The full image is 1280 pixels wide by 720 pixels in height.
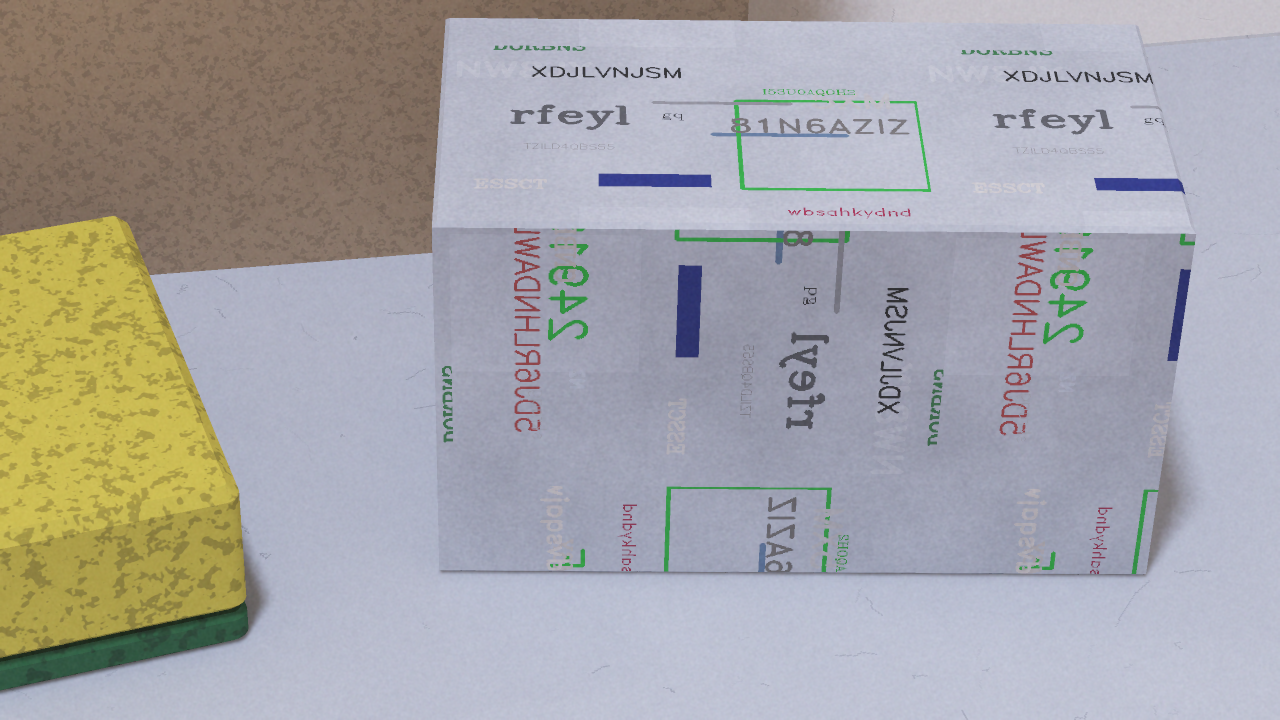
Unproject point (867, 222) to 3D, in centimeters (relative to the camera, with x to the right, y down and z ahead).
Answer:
(3.6, -2.2, 50.4)

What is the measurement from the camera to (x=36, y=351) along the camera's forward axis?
21.25 inches

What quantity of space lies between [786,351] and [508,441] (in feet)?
0.160

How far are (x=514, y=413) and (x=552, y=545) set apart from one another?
0.029 meters

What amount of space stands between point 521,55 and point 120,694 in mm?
126

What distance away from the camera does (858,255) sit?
0.507 metres

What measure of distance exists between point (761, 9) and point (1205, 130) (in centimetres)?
10.2

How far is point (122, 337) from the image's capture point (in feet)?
1.783

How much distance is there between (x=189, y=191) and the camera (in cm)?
60.5

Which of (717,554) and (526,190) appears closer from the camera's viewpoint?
(526,190)

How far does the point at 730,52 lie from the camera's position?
546 millimetres

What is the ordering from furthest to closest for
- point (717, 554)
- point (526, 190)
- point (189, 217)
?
point (189, 217) → point (717, 554) → point (526, 190)

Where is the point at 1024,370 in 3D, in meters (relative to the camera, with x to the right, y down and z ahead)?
(0.063, 0.002, 0.521)

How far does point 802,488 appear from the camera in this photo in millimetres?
534

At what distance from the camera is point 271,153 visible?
603mm

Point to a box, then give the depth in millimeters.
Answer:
(802, 296), 511 millimeters

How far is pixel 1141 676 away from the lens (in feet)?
1.728
